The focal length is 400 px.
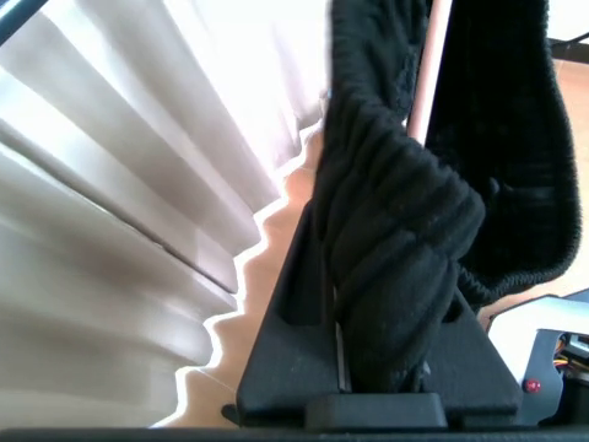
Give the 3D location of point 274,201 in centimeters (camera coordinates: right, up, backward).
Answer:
(-6.8, 6.7, -141.5)

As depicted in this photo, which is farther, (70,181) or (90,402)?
(90,402)

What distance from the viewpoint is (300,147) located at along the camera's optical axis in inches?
55.83

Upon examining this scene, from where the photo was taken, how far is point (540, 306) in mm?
932

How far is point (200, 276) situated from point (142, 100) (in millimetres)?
554

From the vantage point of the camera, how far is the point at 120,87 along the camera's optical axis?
2.572 ft

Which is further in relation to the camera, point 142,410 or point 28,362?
point 142,410

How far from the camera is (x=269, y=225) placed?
147.4 centimetres

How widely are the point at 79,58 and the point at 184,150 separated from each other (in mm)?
314

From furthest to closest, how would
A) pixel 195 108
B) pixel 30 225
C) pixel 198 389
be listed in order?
pixel 198 389, pixel 195 108, pixel 30 225

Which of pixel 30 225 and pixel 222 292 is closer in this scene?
pixel 30 225

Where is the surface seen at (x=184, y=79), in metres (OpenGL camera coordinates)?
(-0.236, 0.307, -0.882)

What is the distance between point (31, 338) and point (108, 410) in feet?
1.170

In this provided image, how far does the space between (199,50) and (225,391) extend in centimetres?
98.4

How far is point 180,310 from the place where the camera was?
1.196 metres

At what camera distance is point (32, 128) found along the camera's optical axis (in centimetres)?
69.6

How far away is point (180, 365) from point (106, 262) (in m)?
0.505

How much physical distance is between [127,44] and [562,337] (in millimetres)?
1139

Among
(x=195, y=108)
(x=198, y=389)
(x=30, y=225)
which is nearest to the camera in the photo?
(x=30, y=225)

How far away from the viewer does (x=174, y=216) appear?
3.406 feet

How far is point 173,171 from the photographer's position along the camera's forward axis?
3.194 feet

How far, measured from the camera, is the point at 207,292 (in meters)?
1.248

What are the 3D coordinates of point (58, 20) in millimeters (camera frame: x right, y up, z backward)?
(-367, 314, -648)
